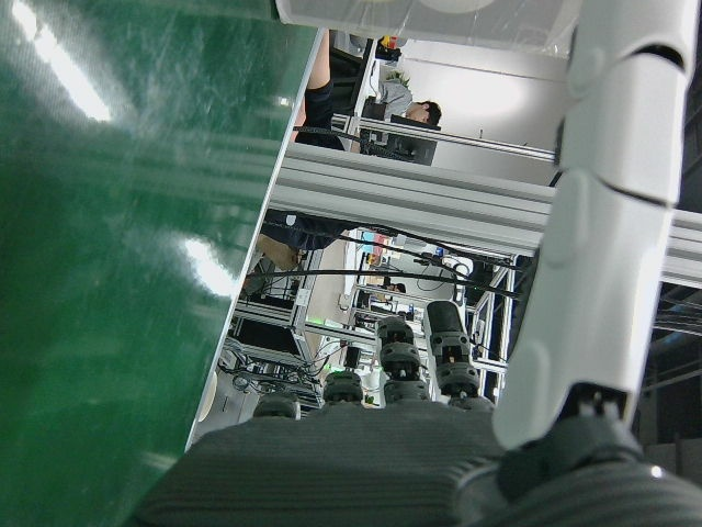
What depth would a depth sensor at the camera report for pixel x=46, y=213?
A) 12.4 cm
B) 6.2 cm
C) 8.8 cm
Answer: A) 12.4 cm
Distance of pixel x=55, y=119 from the lens?
A) 6.2 cm
B) 11.9 cm
C) 3.2 cm
D) 23.1 cm
Answer: B) 11.9 cm
Give an estimate of the distance between pixel x=624, y=258 and pixel x=136, y=419.
A) 18.4 cm
B) 35.3 cm
Answer: A) 18.4 cm
